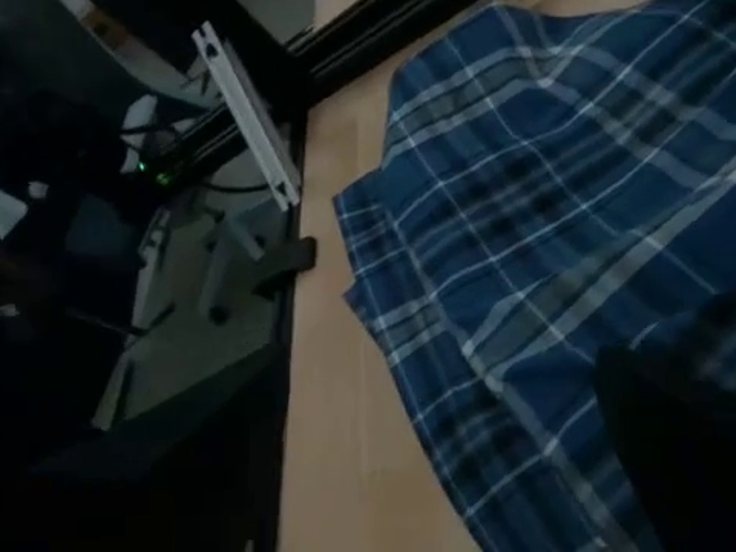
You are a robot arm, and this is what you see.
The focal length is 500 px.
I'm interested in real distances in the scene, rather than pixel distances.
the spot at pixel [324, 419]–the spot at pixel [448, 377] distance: 13.3 cm.
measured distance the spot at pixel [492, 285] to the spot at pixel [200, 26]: 32.7 cm.
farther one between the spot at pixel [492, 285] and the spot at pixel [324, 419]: The spot at pixel [324, 419].
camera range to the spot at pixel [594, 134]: 17.8 cm.
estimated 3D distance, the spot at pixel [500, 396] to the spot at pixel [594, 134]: 10.3 cm.
